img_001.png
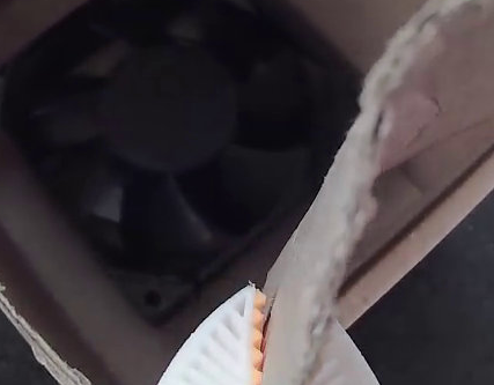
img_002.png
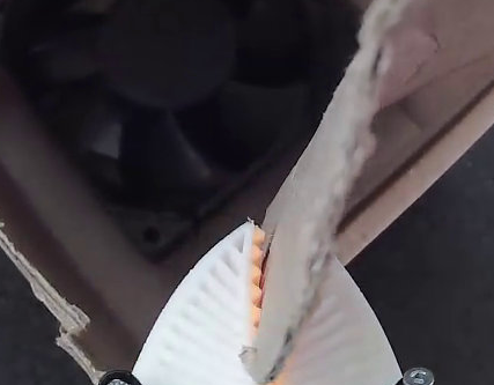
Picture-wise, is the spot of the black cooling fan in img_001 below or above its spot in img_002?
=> below
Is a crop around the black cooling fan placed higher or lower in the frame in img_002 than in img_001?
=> higher
